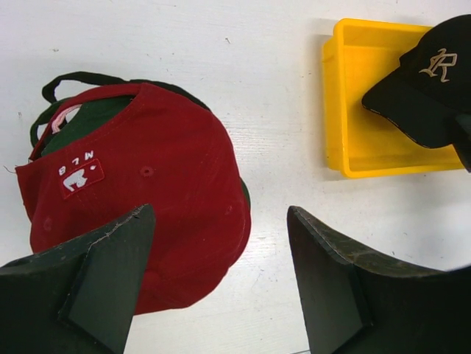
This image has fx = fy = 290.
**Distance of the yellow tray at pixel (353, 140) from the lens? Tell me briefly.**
Roughly 52cm from the viewpoint.

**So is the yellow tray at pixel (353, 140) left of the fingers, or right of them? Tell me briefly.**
From what I can see, right.

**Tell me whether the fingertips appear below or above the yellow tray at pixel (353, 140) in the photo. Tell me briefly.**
The fingertips appear below the yellow tray at pixel (353, 140) in the photo.

